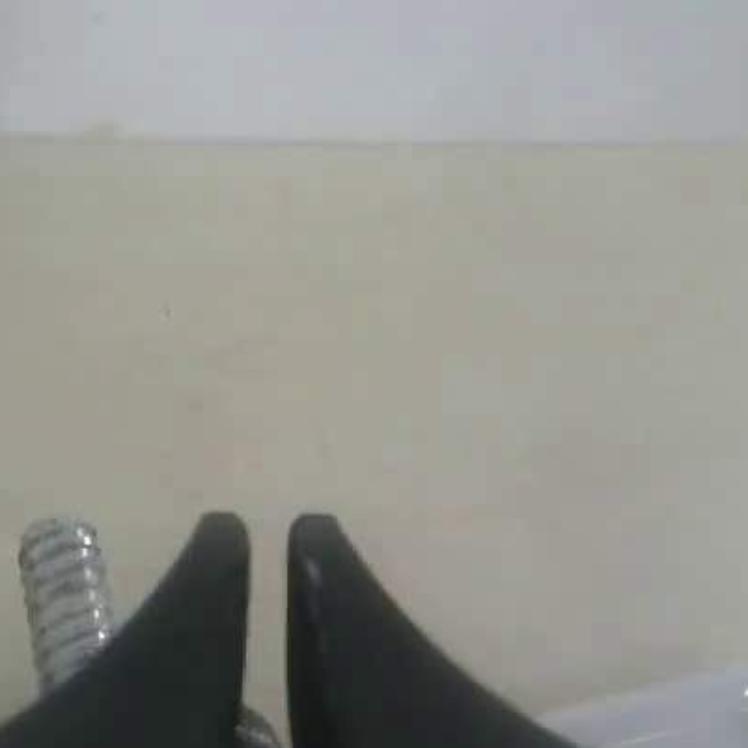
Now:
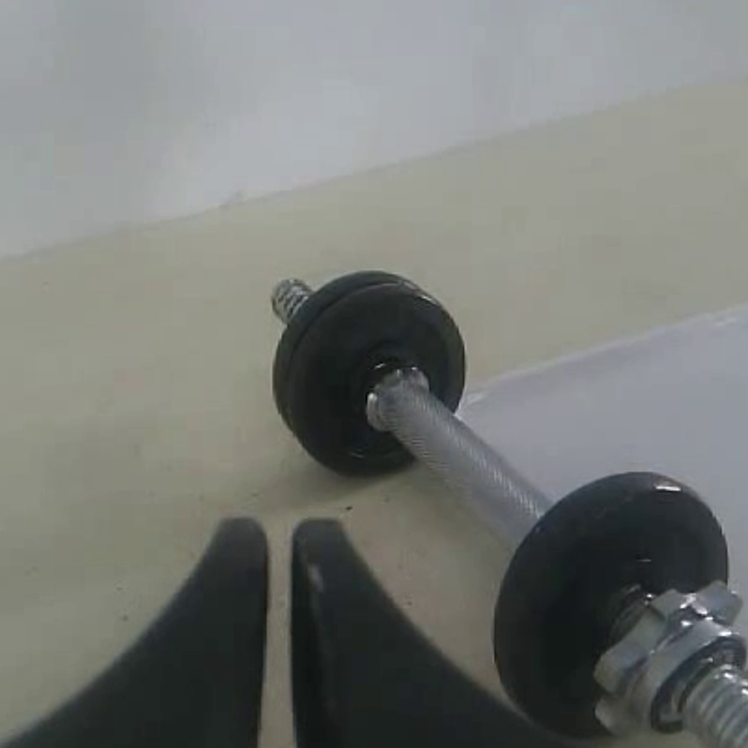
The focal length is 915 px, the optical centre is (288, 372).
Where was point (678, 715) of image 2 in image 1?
out of view
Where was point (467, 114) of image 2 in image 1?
[468, 115]
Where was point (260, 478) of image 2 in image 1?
out of view
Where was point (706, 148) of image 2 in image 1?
[747, 282]
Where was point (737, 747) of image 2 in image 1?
out of view
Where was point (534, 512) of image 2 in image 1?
out of view
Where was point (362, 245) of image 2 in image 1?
[249, 323]
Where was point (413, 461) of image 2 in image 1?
out of view
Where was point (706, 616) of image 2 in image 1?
out of view
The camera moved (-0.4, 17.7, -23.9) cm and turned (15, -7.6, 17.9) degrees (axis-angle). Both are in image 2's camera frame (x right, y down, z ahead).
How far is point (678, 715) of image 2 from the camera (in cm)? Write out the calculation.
In image 1: out of view, so can't triangulate
Depth ≈ 27.1 cm
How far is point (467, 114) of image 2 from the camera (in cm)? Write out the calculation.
In image 1: (468, 115)
Lens distortion: small
Corrected for the turn = (468, 115) rotated by (-15, 7.6, -17.9) degrees = (535, 293)
Parallax in y = 293 − 114 = 179 px
Pixels from centre = 293 − 372 = -79 px
Depth = (focal length × move down − pixels from centre × move ahead) ÷ parallax = (915 × 17.7 − (-79) × (-23.9)) ÷ 179 = (16195.5 − 1888.1) ÷ 179 = 14307.4 ÷ 179 = 79.9 cm
